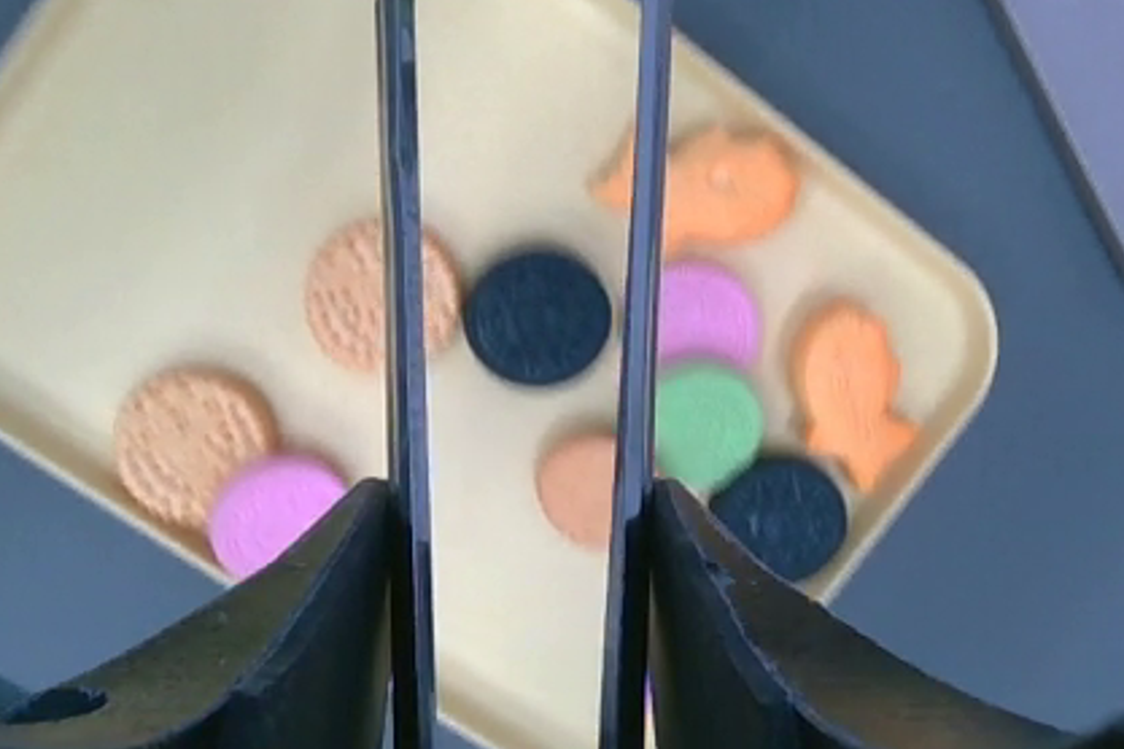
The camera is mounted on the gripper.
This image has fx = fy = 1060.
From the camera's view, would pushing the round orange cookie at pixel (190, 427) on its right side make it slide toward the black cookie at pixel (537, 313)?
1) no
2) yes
1)
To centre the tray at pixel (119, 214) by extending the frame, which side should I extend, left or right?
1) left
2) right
1)
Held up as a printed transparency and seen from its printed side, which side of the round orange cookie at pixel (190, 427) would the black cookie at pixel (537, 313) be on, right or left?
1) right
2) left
1)
